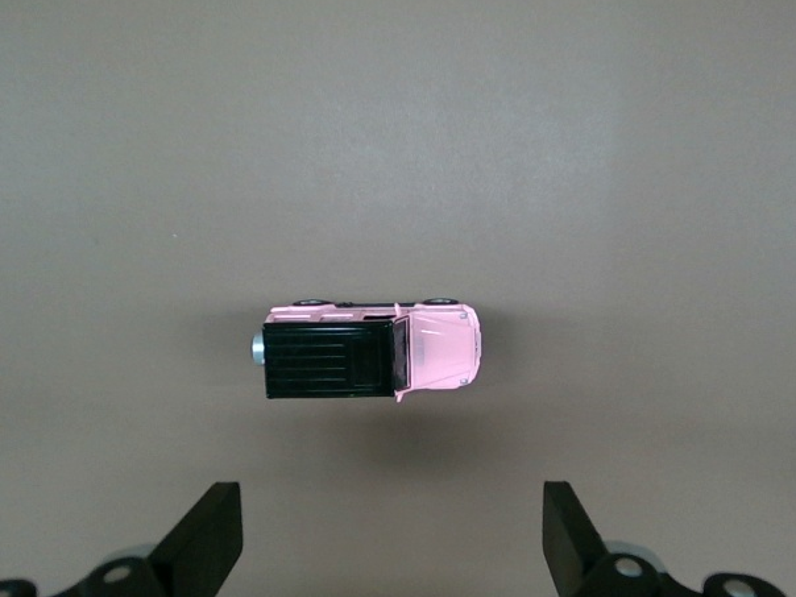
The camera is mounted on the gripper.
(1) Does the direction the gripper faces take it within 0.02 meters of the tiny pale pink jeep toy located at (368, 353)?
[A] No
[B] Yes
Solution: [A] No
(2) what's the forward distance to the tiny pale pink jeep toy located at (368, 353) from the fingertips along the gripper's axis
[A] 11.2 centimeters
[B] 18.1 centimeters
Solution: [A] 11.2 centimeters
